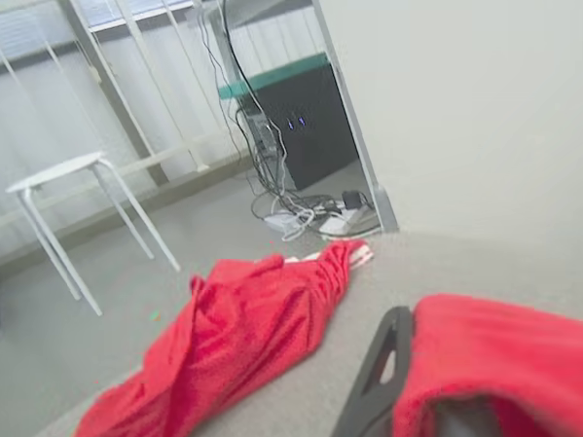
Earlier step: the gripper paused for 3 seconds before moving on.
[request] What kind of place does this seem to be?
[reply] An indoor room with a grey floor
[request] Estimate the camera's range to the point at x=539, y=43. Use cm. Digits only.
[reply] 61
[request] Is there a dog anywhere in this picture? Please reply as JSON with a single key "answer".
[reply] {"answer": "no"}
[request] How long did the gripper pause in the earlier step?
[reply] 3 seconds
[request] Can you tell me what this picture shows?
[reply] A tilted view of a room with crumpled red fabric in front, a white stool on the left, and a dark box with tangled cables in the background.
